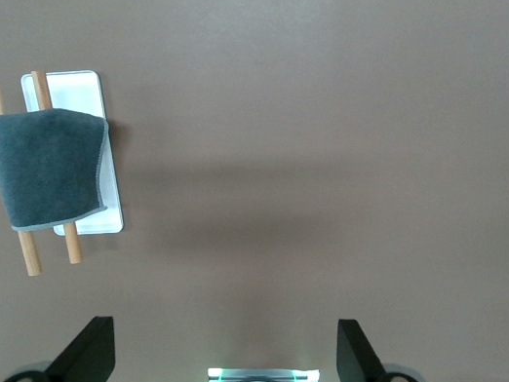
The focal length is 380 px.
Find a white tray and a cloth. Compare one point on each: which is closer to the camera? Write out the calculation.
White tray: at (74, 90), depth ≈ 52.8 cm
Cloth: at (46, 151), depth ≈ 43.6 cm
Depths: 43.6 < 52.8
Answer: cloth
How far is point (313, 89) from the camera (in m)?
0.533
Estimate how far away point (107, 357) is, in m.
0.146
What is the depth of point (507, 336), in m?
0.649
